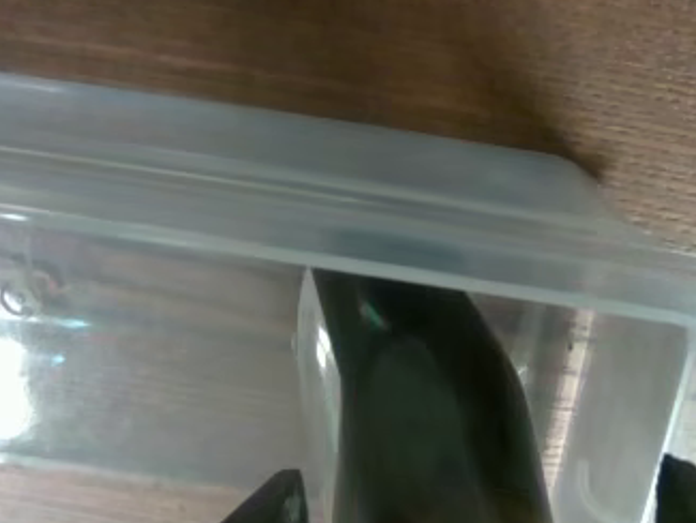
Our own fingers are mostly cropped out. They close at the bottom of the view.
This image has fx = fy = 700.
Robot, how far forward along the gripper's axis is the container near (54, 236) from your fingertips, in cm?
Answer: Looking down the gripper's axis, the fingertips are behind the container near (54, 236) by 9.2cm.
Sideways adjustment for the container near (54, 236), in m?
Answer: With respect to the gripper tips, the lateral displacement of the container near (54, 236) is 0.104m to the left.
